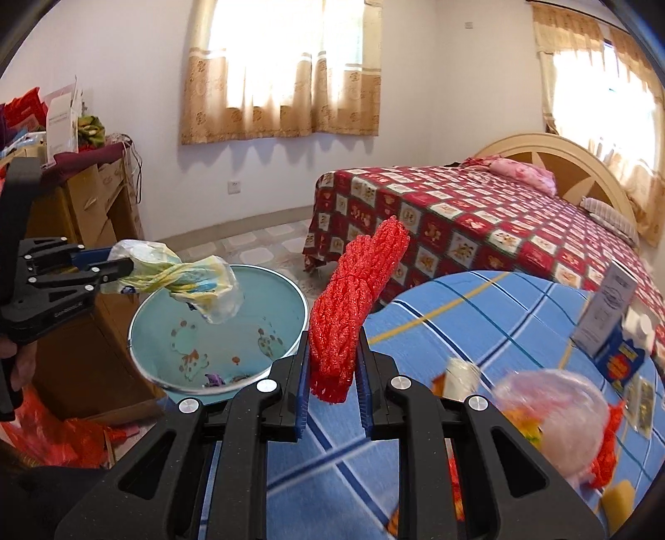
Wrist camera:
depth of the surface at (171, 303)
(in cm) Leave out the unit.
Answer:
32.0
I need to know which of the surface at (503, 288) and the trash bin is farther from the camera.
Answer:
trash bin
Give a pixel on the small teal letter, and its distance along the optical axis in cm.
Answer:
small teal letter not visible
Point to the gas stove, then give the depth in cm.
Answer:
not in this picture
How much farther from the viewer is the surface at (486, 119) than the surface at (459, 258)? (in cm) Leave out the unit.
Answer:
124.7
